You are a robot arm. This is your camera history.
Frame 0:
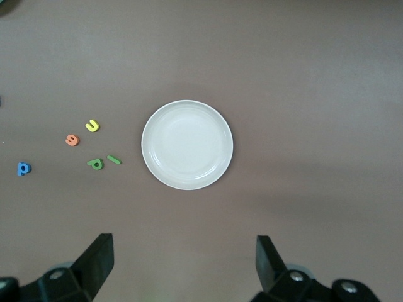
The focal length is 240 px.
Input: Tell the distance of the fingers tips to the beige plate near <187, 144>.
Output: Close to 393 mm.
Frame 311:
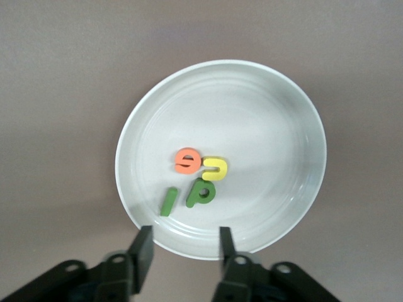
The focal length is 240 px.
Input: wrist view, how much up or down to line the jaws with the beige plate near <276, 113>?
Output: Moving 89 mm up aligns it.
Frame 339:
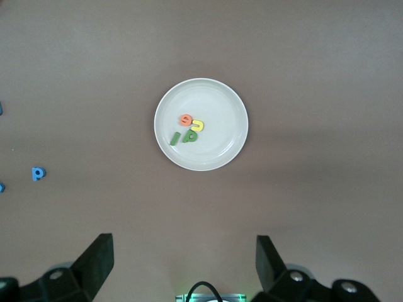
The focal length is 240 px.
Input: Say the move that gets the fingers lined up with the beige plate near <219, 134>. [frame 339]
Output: Roughly 52 mm to the right and 53 mm up.
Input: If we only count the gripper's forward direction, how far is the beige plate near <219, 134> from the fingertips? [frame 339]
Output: The beige plate near <219, 134> is 386 mm ahead.
